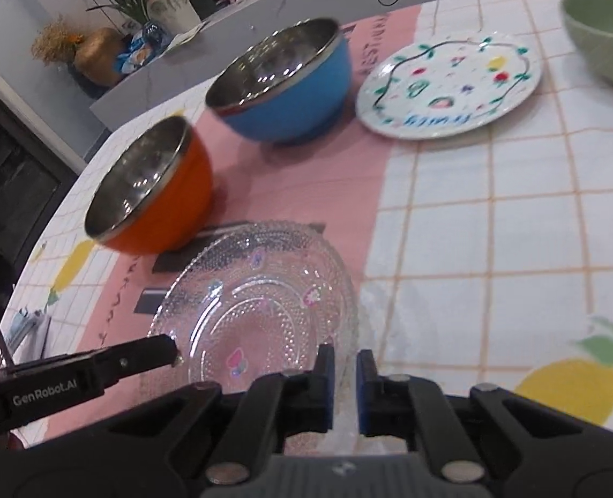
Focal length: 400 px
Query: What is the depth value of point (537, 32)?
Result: I'd say 273 mm.
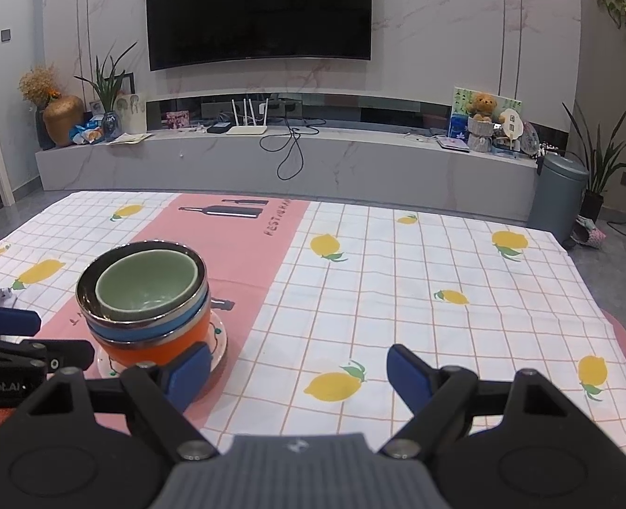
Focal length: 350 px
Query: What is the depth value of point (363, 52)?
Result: I'd say 1491 mm.
